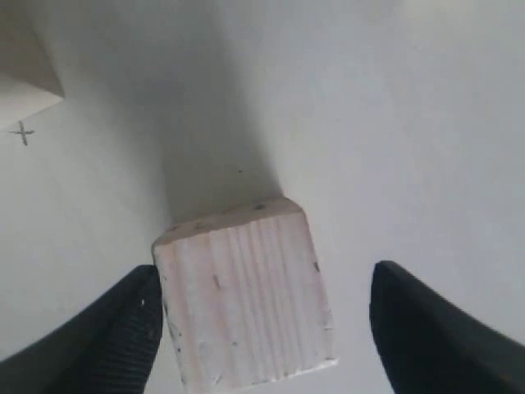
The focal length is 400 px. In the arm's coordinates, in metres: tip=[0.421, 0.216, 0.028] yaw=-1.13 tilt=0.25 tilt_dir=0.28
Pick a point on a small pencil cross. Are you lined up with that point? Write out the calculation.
Small pencil cross: pixel (24, 132)
Spot straight below the gripper: (266, 292)
Offset right in the image: about -0.095 m
Offset up in the image: about 0.046 m
Image right, in the arm's axes = (cos(yaw), sin(yaw)) = (cos(-1.13), sin(-1.13)) = (0.427, -0.904)
Image up, in the arm's axes = (-sin(yaw), cos(yaw)) = (0.904, 0.427)
Move = offset right * image right + offset up * image up = -0.095 * (0.427, -0.904) + 0.046 * (0.904, 0.427) = (0.001, 0.106) m
Target = tip + move = (0.421, 0.216) + (0.001, 0.106) = (0.422, 0.322) m
Distance to move = sqrt(0.001^2 + 0.106^2) = 0.106 m
Lined up (within 0.02 m)? 0.106 >= 0.02, so no
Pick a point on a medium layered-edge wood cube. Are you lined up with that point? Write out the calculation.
Medium layered-edge wood cube: pixel (245, 297)
Spot straight below the gripper: (266, 292)
Offset right in the image: about -0.006 m
Offset up in the image: about -0.001 m
Image right, in the arm's axes = (cos(yaw), sin(yaw)) = (cos(-1.13), sin(-1.13)) = (0.427, -0.904)
Image up, in the arm's axes = (-sin(yaw), cos(yaw)) = (0.904, 0.427)
Move = offset right * image right + offset up * image up = -0.006 * (0.427, -0.904) + (-0.001) * (0.904, 0.427) = (-0.003, 0.005) m
Target = tip + move = (0.421, 0.216) + (-0.003, 0.005) = (0.418, 0.221) m
Distance to move = sqrt((-0.003)^2 + 0.005^2) = 0.006 m
Lined up (within 0.02 m)? 0.006 < 0.02, so yes
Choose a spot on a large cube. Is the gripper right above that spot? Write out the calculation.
Large cube: pixel (25, 83)
Spot straight below the gripper: (266, 292)
Offset right in the image: about -0.078 m
Offset up in the image: about 0.061 m
Image right, in the arm's axes = (cos(yaw), sin(yaw)) = (cos(-1.13), sin(-1.13)) = (0.427, -0.904)
Image up, in the arm's axes = (-sin(yaw), cos(yaw)) = (0.904, 0.427)
Move = offset right * image right + offset up * image up = -0.078 * (0.427, -0.904) + 0.061 * (0.904, 0.427) = (0.022, 0.097) m
Target = tip + move = (0.421, 0.216) + (0.022, 0.097) = (0.443, 0.313) m
Distance to move = sqrt(0.022^2 + 0.097^2) = 0.099 m
Lined up (within 0.02 m)? 0.099 >= 0.02, so no
